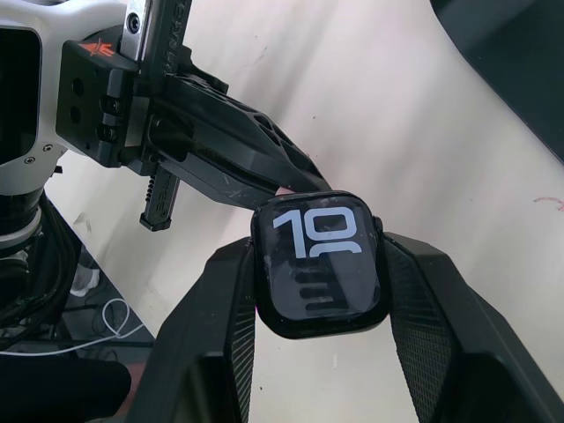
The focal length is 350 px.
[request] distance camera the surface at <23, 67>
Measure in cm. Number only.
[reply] 10.9
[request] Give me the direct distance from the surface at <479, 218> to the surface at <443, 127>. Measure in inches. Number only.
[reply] 2.0
